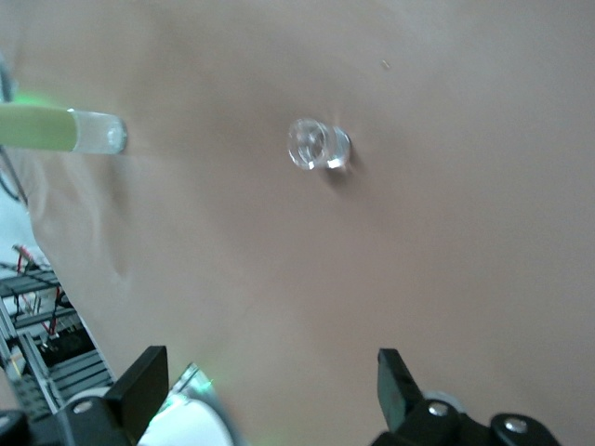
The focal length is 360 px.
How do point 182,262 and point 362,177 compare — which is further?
point 182,262

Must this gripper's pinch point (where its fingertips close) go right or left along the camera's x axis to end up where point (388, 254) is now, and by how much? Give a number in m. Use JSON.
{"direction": "right", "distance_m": 0.108}

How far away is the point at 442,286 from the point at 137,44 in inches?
24.16

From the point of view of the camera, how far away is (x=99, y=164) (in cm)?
71.7

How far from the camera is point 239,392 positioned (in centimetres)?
56.0

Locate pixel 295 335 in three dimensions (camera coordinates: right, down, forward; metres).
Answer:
(-0.007, 0.150, 0.485)

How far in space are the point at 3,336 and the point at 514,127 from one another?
1.648 meters

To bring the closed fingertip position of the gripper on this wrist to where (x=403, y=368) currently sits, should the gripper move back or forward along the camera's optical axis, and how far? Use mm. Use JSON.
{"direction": "back", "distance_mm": 35}

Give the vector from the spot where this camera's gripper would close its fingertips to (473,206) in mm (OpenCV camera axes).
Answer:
(178, -77, 181)

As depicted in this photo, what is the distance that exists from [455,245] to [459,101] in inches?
5.51

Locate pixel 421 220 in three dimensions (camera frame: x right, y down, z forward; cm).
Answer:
(12.7, -0.4, 37.5)

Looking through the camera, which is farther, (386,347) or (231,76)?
(231,76)

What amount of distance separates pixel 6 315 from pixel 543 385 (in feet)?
5.465

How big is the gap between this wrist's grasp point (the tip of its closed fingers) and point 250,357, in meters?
0.405

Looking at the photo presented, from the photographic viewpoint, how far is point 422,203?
0.372 m

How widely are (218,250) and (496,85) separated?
41.3cm

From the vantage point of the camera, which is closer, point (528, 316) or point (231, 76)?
point (528, 316)

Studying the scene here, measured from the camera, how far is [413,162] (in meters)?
0.373

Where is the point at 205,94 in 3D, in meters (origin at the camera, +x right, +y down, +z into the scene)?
(-0.139, -0.193, 0.530)

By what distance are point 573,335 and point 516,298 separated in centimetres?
5.1

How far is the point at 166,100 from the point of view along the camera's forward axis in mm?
582

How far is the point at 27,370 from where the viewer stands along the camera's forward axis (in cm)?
129.0

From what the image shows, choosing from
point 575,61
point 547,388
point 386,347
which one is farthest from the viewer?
point 386,347

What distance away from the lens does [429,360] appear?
38.5 centimetres

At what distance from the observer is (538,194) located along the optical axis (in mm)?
315

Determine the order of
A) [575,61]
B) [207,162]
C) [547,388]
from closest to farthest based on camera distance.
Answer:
[575,61] < [547,388] < [207,162]

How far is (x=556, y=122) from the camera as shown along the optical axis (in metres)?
0.302
